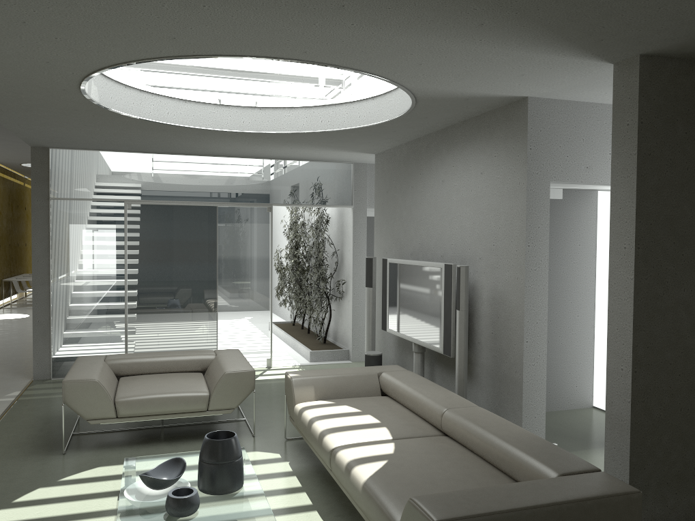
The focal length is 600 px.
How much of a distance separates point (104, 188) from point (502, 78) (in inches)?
202

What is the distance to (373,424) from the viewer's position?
4.04 m

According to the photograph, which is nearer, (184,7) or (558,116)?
(184,7)

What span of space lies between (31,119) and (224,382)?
2897 mm

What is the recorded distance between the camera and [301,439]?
198 inches

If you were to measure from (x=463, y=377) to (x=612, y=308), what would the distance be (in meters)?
1.41

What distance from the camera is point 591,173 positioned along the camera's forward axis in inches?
179

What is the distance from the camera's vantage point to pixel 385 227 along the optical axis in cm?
701

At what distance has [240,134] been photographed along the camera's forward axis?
19.7 feet

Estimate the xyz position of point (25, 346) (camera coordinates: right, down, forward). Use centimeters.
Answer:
(-488, 131, 917)

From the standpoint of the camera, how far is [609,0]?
8.55ft

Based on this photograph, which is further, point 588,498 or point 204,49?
point 204,49

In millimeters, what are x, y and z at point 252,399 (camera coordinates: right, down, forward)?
(-978, 1440, 6242)

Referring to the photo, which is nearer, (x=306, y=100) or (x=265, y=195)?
(x=306, y=100)

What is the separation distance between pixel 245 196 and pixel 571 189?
4.29 m

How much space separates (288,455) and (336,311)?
433 centimetres

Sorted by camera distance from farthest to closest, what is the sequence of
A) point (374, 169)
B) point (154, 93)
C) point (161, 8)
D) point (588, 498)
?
point (374, 169) > point (154, 93) > point (161, 8) > point (588, 498)

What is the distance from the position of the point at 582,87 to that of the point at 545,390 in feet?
7.12

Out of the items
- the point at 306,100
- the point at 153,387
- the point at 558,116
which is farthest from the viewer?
the point at 306,100

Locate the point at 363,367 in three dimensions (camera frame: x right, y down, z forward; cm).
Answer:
(14, 91, 512)

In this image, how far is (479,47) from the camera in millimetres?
3253

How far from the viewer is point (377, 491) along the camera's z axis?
300 centimetres

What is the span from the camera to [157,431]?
5202 mm
